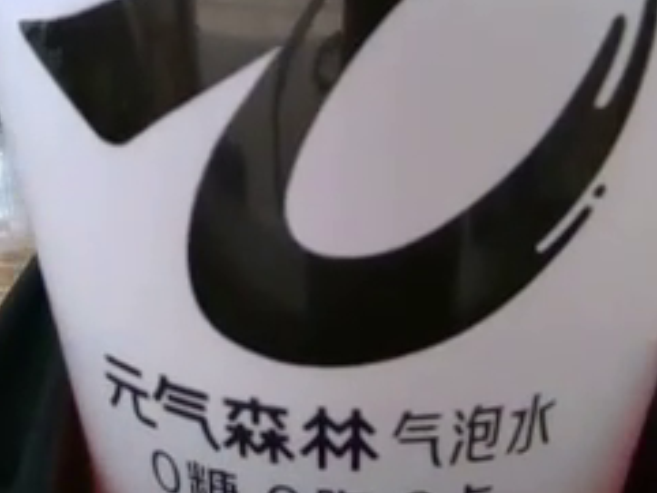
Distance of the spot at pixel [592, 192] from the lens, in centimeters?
6.4 cm
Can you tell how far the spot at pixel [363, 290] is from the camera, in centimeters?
6.5 cm
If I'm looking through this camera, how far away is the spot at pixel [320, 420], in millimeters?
71 mm
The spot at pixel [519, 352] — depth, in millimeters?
70 mm
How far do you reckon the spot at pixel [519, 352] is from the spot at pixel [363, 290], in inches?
0.6 in
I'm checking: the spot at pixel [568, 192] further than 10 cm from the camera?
no
